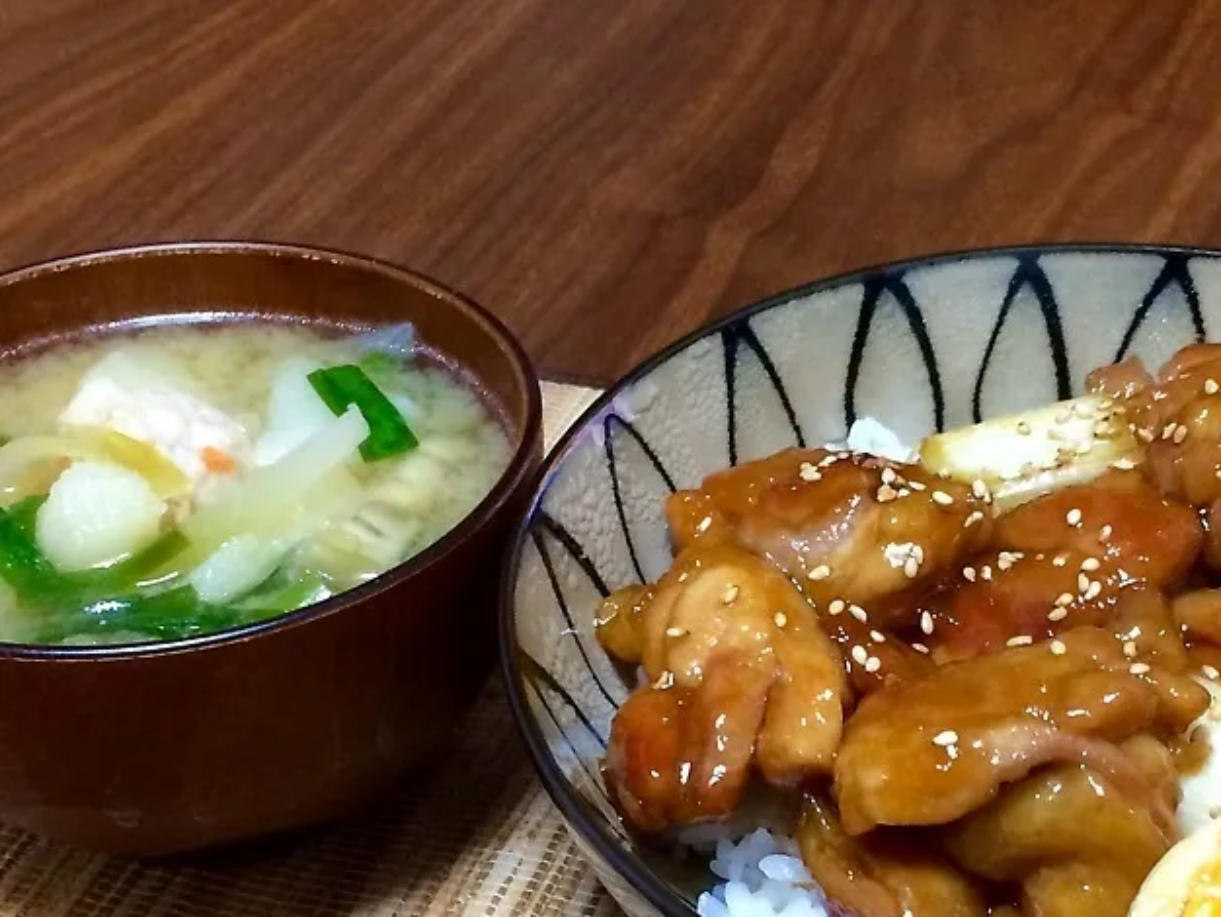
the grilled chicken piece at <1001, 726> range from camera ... 28.1 cm
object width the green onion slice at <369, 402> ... 0.7 cm
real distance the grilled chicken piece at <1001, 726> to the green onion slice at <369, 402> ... 10.6 cm
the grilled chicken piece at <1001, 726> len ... 4.2 cm
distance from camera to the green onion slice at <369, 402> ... 33.2 cm
